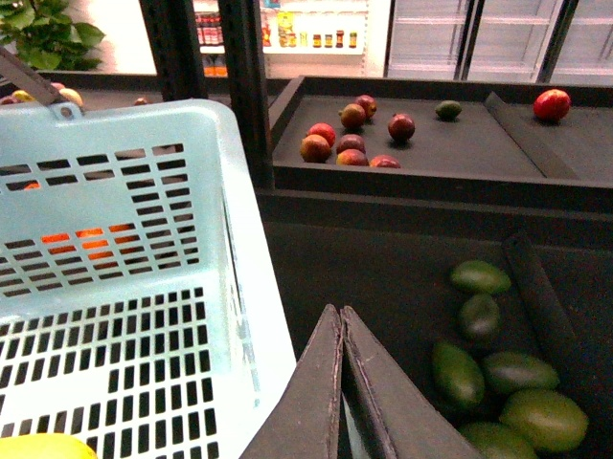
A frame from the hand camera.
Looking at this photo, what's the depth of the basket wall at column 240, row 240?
8.5 in
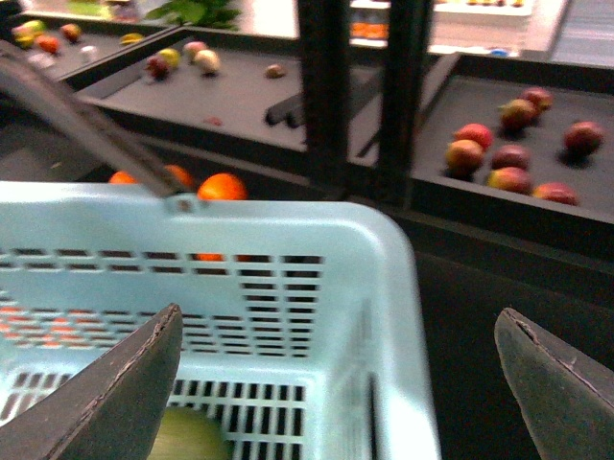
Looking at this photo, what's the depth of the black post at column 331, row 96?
26.2 in
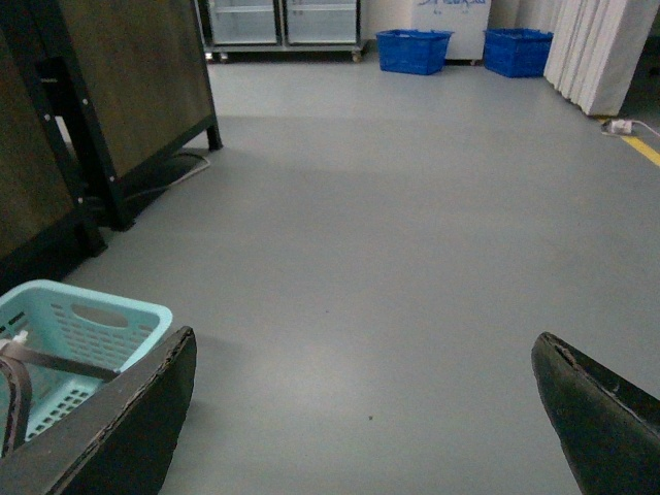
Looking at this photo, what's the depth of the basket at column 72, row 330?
26.8 in
